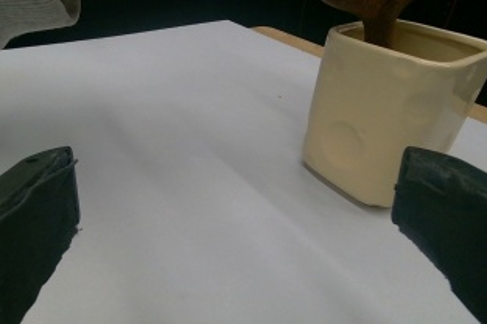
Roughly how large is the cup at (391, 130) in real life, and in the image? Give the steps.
Actual size ≈ 13.2 cm
Edge pixels: (374, 204), (418, 24)
Size in pixels = √((418 − 374)² + (204 − 24)²) = 185 px
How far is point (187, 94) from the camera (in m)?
0.38
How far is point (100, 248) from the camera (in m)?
0.20
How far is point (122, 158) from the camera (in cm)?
27.8
